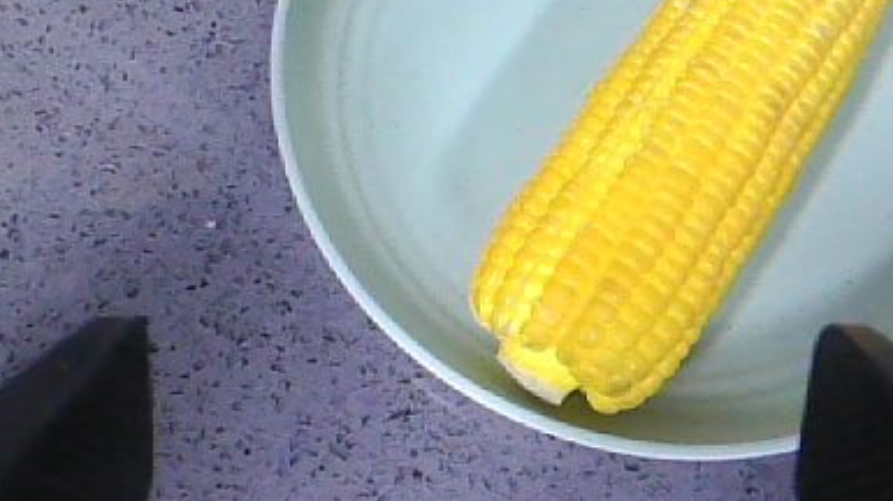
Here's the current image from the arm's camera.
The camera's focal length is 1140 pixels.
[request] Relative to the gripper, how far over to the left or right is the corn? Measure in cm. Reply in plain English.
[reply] The lateral shift required before the jaws line up with the corn is 2.6 centimetres right.
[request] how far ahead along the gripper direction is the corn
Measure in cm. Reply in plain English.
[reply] To be level with the corn, the gripper must still advance 11.1 centimetres.
